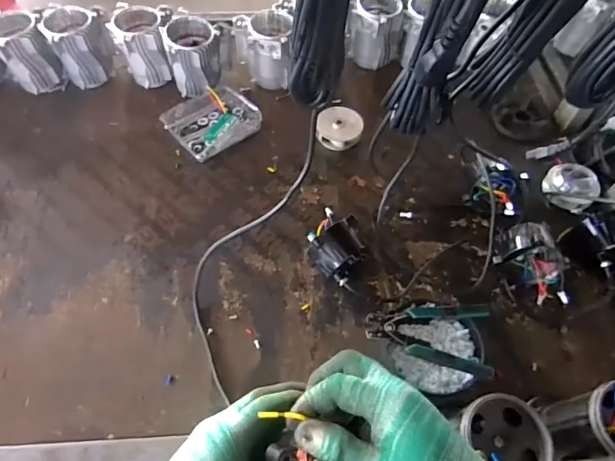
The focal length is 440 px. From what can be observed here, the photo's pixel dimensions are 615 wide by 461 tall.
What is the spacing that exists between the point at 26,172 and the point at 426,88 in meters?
0.746

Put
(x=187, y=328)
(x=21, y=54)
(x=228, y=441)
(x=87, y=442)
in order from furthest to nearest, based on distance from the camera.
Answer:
(x=21, y=54)
(x=187, y=328)
(x=87, y=442)
(x=228, y=441)

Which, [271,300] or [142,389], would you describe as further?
[271,300]

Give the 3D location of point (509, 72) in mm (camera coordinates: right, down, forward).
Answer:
(214, -168, 461)

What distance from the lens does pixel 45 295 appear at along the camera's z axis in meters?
0.718

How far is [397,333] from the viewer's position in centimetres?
64.5

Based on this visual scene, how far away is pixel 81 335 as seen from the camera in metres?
0.686

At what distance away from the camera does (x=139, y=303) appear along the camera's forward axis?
2.348 feet

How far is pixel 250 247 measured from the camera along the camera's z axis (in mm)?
773

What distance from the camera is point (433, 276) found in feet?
2.456

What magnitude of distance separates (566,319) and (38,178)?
0.965 m

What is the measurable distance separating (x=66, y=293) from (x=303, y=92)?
0.535 m

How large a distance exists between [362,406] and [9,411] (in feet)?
1.890

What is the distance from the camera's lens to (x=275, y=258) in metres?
0.766

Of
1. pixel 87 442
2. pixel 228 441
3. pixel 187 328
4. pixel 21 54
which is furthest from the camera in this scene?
pixel 21 54

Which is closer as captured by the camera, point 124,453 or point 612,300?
point 124,453

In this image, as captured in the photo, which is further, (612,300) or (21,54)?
(21,54)

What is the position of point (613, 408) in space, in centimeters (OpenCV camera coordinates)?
(33.9, 19.7, 48.2)

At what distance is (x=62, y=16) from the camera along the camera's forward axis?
89.8 cm

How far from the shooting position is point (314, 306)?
2.375 ft

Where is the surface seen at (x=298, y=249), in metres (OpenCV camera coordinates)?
(-0.015, 0.034, 0.772)

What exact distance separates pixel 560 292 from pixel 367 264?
31.1 centimetres

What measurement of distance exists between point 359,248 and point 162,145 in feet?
1.521
